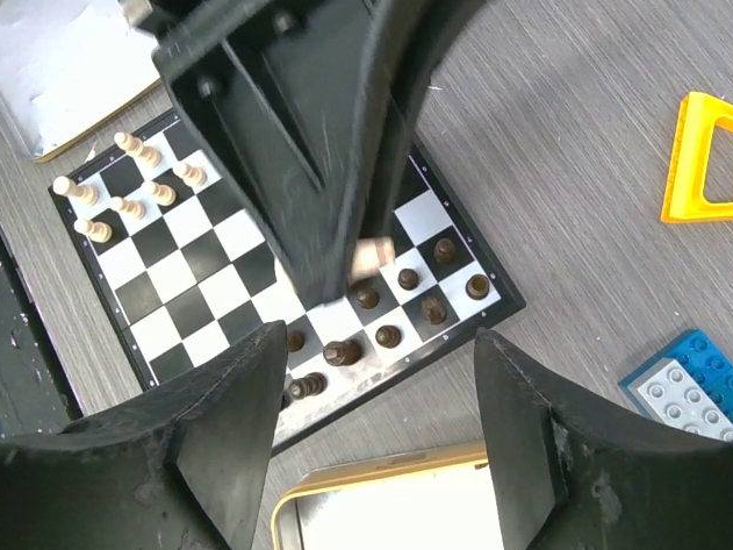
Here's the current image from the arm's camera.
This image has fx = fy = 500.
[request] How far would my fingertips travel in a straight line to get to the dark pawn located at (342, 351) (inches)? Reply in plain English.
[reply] Close to 8.0 inches.
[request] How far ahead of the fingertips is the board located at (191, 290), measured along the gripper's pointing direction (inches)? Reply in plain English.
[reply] Approximately 6.2 inches.
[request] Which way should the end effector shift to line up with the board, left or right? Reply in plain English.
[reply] Left, I think.
